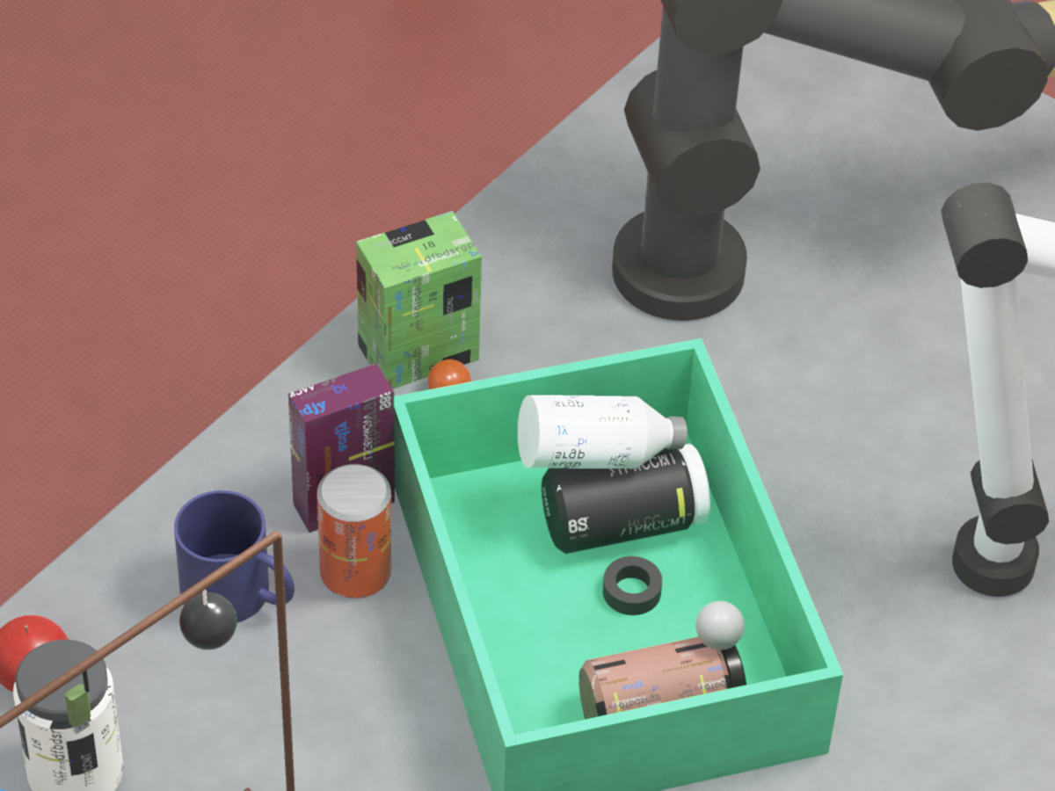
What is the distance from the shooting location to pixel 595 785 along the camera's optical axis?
2605mm

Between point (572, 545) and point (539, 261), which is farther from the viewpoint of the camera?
point (539, 261)

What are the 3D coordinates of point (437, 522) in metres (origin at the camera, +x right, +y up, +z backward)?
(-0.080, -0.113, -2.677)

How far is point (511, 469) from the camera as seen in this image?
2.87m

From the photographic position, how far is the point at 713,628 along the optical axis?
2.62 m

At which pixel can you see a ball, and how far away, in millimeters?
[207, 621], 2220 millimeters

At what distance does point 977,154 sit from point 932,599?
59.9cm

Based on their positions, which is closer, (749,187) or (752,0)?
(752,0)

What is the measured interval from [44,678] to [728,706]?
0.58 m

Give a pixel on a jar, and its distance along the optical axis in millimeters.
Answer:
(625, 500), 2759 millimeters

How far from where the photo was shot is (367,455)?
2.77 metres

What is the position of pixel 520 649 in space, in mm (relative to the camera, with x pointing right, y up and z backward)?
(-7, -230, -2733)

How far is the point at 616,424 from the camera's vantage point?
272.1cm

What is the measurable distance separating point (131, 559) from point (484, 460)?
347 millimetres

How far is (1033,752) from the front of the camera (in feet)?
8.79

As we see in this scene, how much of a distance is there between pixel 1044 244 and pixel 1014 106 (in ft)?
1.28

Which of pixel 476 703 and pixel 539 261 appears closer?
pixel 476 703

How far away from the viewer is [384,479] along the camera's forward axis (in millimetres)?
2707

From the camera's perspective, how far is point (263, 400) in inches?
115.07
